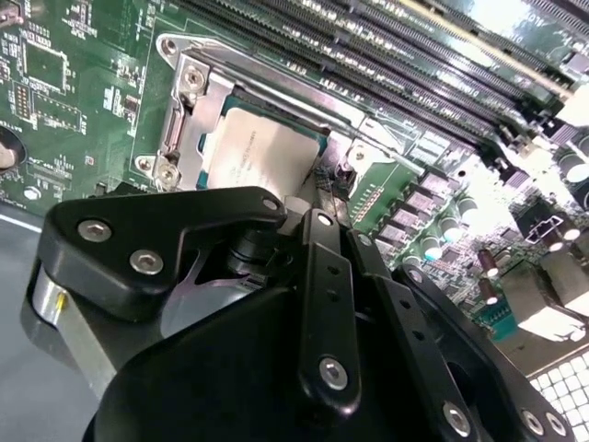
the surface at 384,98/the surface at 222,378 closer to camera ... the surface at 222,378
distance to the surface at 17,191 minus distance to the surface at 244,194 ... 3.0 inches
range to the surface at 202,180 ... 6.3 inches
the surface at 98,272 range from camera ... 2.6 inches
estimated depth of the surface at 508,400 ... 3.2 inches
